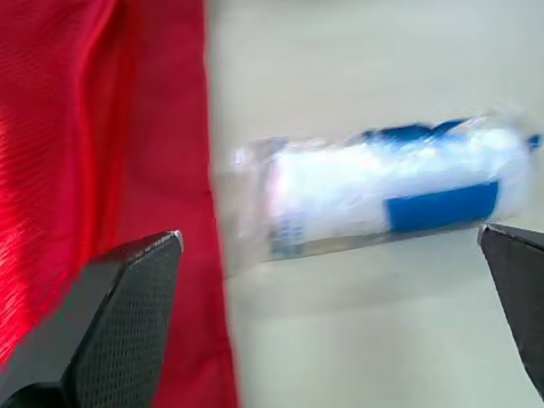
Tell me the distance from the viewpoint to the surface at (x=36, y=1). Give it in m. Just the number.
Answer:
0.210
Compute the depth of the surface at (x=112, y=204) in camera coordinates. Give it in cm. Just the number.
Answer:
15.4
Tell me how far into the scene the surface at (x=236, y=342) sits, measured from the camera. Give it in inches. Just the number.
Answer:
5.3
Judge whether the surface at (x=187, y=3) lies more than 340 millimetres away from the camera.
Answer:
No.
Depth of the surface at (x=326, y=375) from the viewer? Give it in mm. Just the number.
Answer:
127
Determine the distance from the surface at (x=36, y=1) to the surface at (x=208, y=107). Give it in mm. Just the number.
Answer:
104
